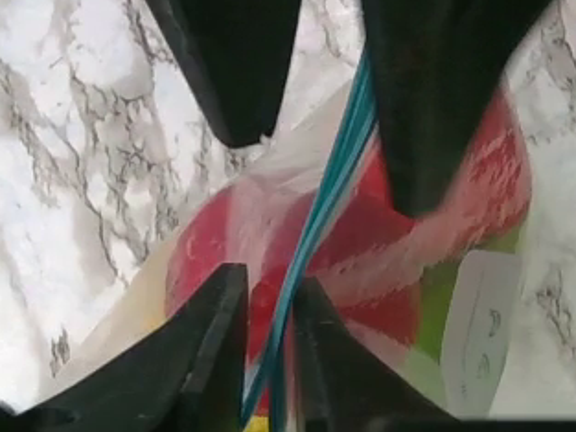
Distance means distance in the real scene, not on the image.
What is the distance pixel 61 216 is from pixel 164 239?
69 millimetres

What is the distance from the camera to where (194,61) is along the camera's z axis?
0.112 m

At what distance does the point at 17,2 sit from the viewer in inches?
17.55

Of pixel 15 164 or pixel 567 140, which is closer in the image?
pixel 567 140

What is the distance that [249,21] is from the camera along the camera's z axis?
11.8cm

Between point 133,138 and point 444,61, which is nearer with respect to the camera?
point 444,61

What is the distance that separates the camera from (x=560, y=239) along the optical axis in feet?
1.116

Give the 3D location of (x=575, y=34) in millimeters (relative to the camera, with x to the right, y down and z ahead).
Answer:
(140, -89, 347)

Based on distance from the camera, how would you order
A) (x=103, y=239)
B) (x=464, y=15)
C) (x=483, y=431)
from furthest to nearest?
(x=103, y=239)
(x=464, y=15)
(x=483, y=431)

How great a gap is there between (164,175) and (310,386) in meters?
0.327

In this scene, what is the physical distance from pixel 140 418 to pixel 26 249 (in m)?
0.375

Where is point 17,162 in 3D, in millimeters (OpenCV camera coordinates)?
(-163, -32, 434)

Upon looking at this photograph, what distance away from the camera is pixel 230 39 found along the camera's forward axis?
115mm

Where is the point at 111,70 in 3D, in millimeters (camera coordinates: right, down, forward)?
(-103, -85, 421)

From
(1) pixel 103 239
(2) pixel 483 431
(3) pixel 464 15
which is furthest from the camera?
(1) pixel 103 239

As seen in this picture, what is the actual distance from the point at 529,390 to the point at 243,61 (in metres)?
0.271

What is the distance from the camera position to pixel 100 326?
40.0 centimetres

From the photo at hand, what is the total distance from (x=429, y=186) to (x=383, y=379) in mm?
31

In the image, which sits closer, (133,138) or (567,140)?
(567,140)

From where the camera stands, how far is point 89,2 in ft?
1.412

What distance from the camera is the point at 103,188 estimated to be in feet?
1.360

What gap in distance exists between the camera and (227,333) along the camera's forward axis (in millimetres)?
116

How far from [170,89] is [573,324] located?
0.246 metres
